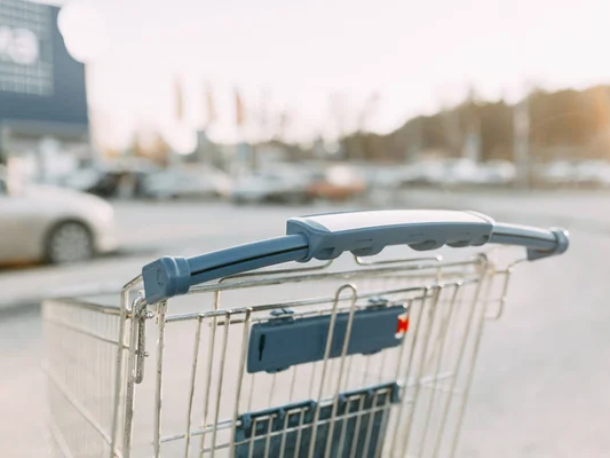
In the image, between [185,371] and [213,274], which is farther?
[185,371]

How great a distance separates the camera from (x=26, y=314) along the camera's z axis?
5280 mm

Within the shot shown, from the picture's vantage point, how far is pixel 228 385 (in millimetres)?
2529

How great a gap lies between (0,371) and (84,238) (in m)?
3.96

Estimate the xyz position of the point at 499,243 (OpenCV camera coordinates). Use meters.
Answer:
(0.51, 0.04, 1.55)

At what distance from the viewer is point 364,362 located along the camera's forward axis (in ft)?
7.56

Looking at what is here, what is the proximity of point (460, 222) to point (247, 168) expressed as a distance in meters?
40.0

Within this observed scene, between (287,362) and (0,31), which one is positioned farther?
(0,31)

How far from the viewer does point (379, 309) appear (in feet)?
5.08

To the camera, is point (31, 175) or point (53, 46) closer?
point (53, 46)

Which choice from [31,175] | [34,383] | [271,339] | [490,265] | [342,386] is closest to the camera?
[271,339]

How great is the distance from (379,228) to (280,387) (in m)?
1.48

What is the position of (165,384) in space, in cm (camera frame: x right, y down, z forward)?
(-68, 75, 290)

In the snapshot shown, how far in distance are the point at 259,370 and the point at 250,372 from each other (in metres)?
0.02

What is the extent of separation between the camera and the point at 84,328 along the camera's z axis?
5.88 feet

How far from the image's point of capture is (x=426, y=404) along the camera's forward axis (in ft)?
10.8

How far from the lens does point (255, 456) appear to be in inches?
56.8

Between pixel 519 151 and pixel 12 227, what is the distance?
27.2 metres

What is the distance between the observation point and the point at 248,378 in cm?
211

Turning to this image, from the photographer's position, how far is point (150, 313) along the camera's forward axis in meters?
1.27

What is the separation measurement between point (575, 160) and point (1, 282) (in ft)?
152

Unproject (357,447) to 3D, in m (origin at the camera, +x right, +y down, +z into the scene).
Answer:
(0.15, 0.60, 1.65)

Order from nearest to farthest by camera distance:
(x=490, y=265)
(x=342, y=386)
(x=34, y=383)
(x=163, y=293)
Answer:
(x=163, y=293) → (x=490, y=265) → (x=342, y=386) → (x=34, y=383)
